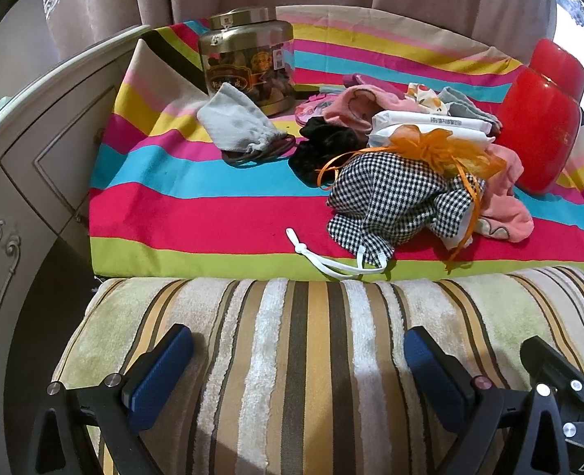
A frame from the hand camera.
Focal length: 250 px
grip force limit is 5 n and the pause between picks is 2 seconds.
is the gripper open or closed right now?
it's open

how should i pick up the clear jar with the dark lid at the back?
grip it firmly around its sides and keep it upright so it doesn't tip over.

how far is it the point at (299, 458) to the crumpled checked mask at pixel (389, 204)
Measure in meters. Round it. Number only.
0.16

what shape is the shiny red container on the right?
rounded, like an egg or barrel

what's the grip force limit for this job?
5 n

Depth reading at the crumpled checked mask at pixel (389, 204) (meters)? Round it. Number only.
0.17

